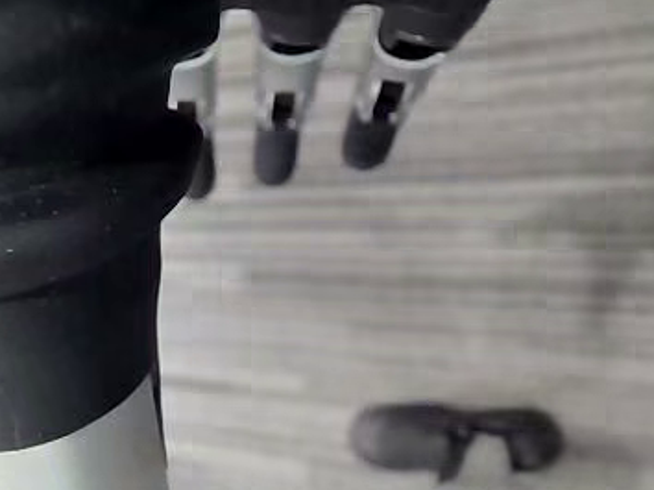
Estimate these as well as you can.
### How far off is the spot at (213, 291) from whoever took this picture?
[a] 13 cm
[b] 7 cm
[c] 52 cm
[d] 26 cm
c

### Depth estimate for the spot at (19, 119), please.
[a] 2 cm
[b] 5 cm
b

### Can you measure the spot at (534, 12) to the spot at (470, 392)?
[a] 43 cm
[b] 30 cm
b

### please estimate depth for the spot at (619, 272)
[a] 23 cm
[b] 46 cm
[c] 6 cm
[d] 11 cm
b

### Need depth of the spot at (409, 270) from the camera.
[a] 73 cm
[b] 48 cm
b

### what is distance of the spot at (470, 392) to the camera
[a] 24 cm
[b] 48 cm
b

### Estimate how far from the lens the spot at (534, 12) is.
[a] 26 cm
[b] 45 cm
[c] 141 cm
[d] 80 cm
b

